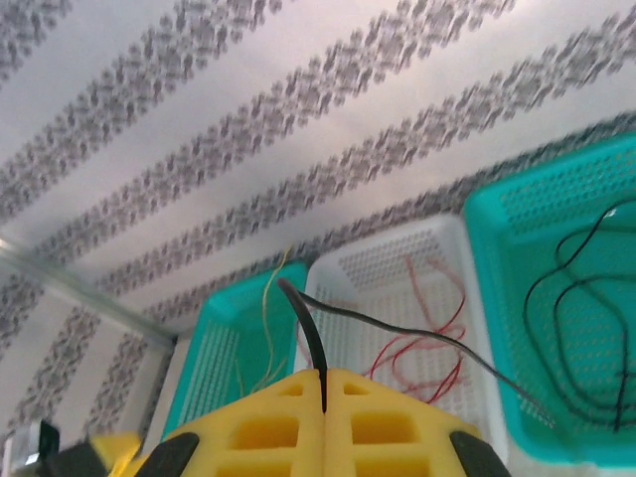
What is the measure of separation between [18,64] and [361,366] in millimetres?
635

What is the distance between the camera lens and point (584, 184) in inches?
20.23

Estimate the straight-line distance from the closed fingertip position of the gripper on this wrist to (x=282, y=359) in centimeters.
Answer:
65.2

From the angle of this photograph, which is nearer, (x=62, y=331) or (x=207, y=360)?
(x=207, y=360)

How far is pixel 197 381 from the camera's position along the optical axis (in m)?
0.710

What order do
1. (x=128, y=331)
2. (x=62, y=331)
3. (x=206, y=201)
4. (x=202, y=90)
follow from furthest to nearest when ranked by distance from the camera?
(x=128, y=331) > (x=62, y=331) > (x=206, y=201) > (x=202, y=90)

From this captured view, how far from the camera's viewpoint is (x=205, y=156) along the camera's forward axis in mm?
597

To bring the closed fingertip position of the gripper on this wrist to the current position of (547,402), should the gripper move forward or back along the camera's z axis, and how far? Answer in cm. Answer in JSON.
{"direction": "forward", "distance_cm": 33.6}

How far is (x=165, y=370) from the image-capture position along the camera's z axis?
0.969m

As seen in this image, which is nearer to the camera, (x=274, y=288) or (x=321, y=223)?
(x=321, y=223)

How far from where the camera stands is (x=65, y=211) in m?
0.705

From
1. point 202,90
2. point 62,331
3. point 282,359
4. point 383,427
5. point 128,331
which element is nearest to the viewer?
point 383,427

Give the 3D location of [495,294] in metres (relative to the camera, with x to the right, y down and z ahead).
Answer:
(0.209, 0.061, 0.459)

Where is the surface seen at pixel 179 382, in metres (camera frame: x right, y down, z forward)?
(-0.248, 0.248, 0.693)

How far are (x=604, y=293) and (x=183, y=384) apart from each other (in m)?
0.659

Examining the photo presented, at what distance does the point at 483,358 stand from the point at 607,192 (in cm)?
29.8

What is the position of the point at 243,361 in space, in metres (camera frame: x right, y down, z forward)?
(-0.148, 0.236, 0.776)

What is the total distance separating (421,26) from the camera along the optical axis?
1.435 feet

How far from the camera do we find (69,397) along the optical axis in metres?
0.796

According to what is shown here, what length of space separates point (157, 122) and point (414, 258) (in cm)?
43.6

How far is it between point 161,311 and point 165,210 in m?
0.363

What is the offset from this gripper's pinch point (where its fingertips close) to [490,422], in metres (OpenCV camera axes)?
(0.167, 0.140, 0.285)

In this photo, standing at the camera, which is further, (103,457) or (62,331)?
(62,331)

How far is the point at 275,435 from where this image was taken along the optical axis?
72 mm

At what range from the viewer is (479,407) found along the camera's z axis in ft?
1.576

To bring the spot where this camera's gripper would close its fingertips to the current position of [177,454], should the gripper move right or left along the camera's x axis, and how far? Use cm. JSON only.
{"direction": "left", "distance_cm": 2.2}

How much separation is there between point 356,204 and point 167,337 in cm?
65.9
